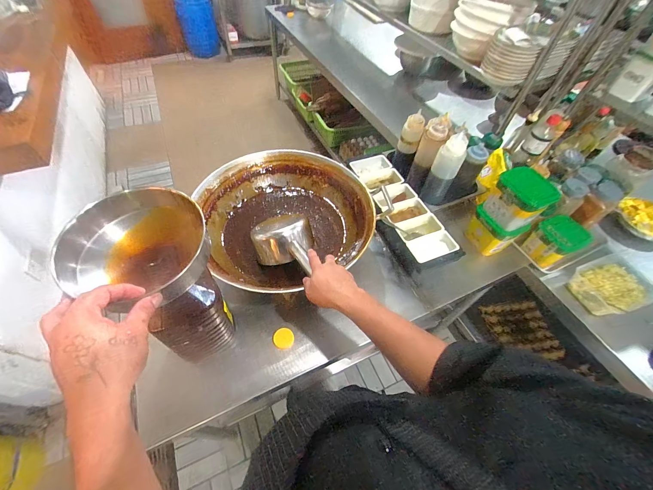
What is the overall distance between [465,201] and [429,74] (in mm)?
1052

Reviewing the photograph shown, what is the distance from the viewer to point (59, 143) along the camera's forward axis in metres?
1.558

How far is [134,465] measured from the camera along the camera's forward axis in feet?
0.881

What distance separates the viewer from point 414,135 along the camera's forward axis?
93.0 centimetres

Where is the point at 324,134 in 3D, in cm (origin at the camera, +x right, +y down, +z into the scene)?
(-1.5, -84.4, 216.0)

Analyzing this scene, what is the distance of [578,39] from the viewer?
0.960 meters

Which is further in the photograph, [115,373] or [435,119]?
[435,119]

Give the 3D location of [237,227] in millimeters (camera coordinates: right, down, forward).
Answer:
(-257, -50, 816)

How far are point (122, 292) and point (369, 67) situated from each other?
215.0cm

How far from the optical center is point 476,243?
3.558 ft

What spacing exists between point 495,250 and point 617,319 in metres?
0.383

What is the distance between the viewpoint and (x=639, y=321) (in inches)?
28.57

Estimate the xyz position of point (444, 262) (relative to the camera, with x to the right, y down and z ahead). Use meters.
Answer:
(0.342, 0.050, 0.817)

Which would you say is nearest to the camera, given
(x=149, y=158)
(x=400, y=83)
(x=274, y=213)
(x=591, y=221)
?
(x=274, y=213)

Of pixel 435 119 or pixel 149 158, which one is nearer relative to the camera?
pixel 435 119

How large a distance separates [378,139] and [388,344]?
1.818 m

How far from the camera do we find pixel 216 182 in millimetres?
816

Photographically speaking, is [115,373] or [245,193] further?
[245,193]

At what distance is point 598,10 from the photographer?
0.867 metres

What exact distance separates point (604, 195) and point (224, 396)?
120.4 centimetres

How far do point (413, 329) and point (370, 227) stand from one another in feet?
1.128

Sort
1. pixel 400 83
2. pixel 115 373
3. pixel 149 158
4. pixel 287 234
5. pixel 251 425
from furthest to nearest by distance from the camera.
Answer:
pixel 149 158 > pixel 400 83 > pixel 251 425 > pixel 287 234 > pixel 115 373

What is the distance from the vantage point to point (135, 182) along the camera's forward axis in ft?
6.719
